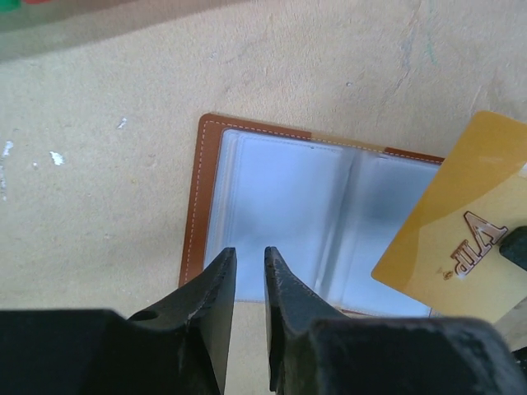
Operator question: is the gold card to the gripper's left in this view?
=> no
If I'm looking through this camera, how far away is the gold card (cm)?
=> Approximately 13.1 cm.
